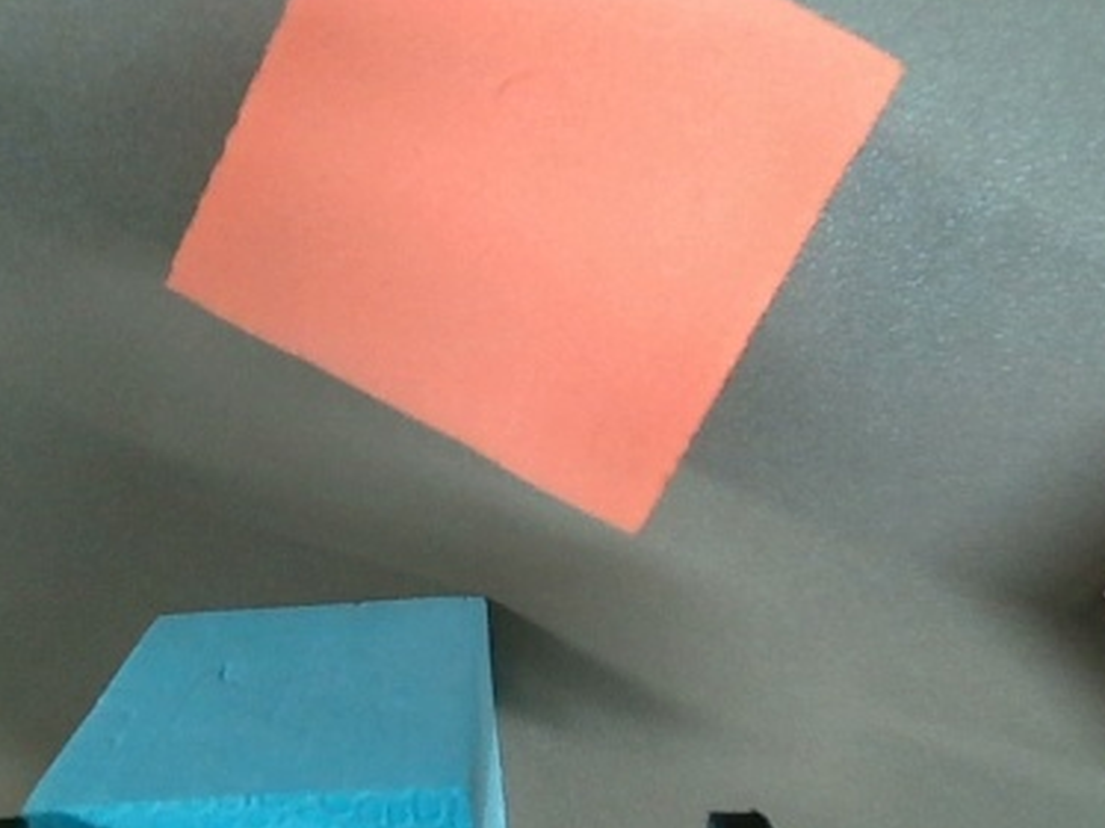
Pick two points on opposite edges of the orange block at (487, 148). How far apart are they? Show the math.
True span ≈ 6.1 cm
Endpoints: (275, 32), (770, 303)
Span in pixels = √((770 - 275)² + (303 - 32)²) = 564 px
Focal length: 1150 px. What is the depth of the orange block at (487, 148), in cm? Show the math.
Depth = focal length · true span / span in pixels = 1150 · 6.1 / 564 = 12.4 cm
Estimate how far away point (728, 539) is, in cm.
19.4
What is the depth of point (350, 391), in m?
0.19
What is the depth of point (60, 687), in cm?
20.9
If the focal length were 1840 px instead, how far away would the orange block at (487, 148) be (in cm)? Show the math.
Depth = focal length · true span / span in pixels = 1840 · 6.1 / 564 = 19.9 cm
